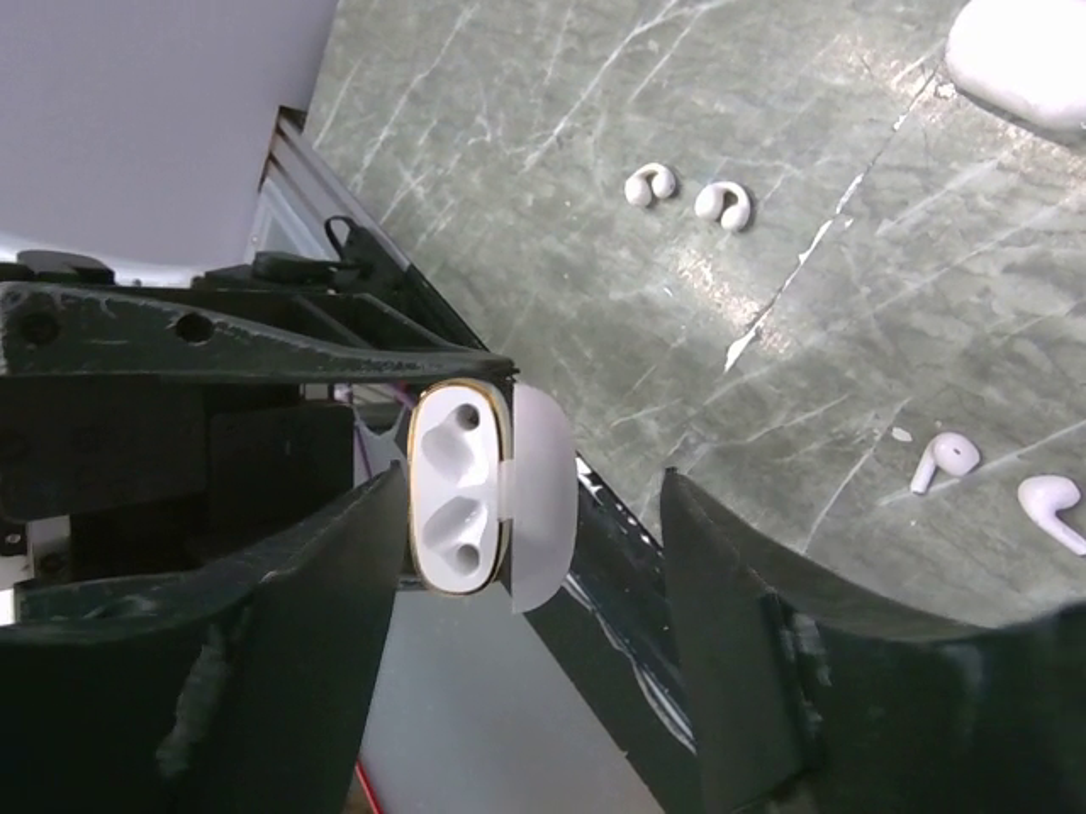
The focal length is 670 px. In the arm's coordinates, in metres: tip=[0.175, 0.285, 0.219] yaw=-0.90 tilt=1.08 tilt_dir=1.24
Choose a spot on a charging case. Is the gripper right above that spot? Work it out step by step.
Charging case: pixel (492, 470)
Where the gripper would land: (532, 485)
Gap right in the image ≈ -0.008 m
Gap up in the image ≈ 0.003 m
Image right, in the arm's axes = (cos(yaw), sin(yaw)) = (cos(-0.90), sin(-0.90)) = (0.622, -0.783)
Image up, in the arm's axes = (-sin(yaw), cos(yaw)) = (0.783, 0.622)
Move = gap right × image right + gap up × image up = -0.008 × (0.622, -0.783) + 0.003 × (0.783, 0.622) = (-0.003, 0.008) m
Goal = tip + move = (0.175, 0.285) + (-0.003, 0.008) = (0.172, 0.293) m
Length of the move = √((-0.003)² + 0.008²) = 0.009 m
Lined up (within 0.02 m)? 0.009 < 0.02, so yes
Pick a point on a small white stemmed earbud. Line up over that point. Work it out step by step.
Small white stemmed earbud: pixel (952, 453)
Where the gripper would land: (532, 485)
Gap right in the image ≈ 0.032 m
Gap up in the image ≈ -0.006 m, after correcting for the viewing angle (in raw pixels, the point is above the landing spot)
Image right, in the arm's axes = (cos(yaw), sin(yaw)) = (cos(-0.90), sin(-0.90)) = (0.622, -0.783)
Image up, in the arm's axes = (-sin(yaw), cos(yaw)) = (0.783, 0.622)
Move = gap right × image right + gap up × image up = 0.032 × (0.622, -0.783) + (-0.006) × (0.783, 0.622) = (0.015, -0.029) m
Goal = tip + move = (0.175, 0.285) + (0.015, -0.029) = (0.190, 0.256) m
Length of the move = √(0.015² + (-0.029)²) = 0.033 m
Lined up before the move (within 0.02 m)? 0.033 ≥ 0.02, so no
